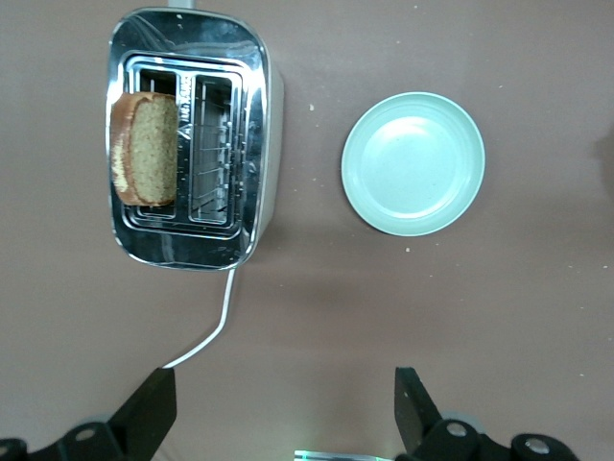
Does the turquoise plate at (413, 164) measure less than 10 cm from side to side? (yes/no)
no
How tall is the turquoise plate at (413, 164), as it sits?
It's 2.0 cm tall.
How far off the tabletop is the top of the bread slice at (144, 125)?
It reaches 23.3 cm.
